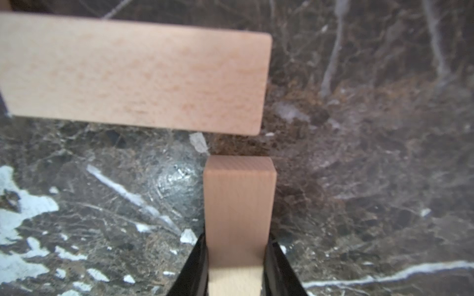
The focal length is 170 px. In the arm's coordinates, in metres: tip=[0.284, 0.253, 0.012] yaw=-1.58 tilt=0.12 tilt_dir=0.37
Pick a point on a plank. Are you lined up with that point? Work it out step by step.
Plank: at (119, 72)
Where the gripper would land: (236, 243)
Error right in the picture ≈ -0.038 m
Error up in the picture ≈ 0.084 m
Picture right, in the arm's axes = (cos(yaw), sin(yaw)) = (cos(-1.58), sin(-1.58)) = (-0.009, -1.000)
Picture up, in the arm's axes = (-sin(yaw), cos(yaw)) = (1.000, -0.009)
Move = error right × picture right + error up × picture up = -0.038 × (-0.009, -1.000) + 0.084 × (1.000, -0.009) = (0.084, 0.037) m
Goal = tip + move = (0.284, 0.253) + (0.084, 0.037) = (0.368, 0.290) m
Length of the move = √(0.084² + 0.037²) = 0.092 m
Lined up (within 0.02 m)? 0.092 ≥ 0.02, so no
